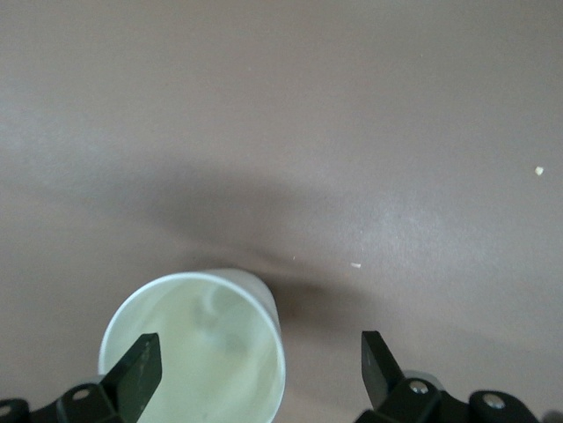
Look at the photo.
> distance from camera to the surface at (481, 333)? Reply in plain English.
It's about 206 millimetres away.
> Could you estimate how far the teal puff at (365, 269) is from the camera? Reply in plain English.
This photo doesn't show any teal puff.
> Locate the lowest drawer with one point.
I can't find the lowest drawer in this picture.
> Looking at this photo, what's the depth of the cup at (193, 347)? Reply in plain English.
It's 201 millimetres away.
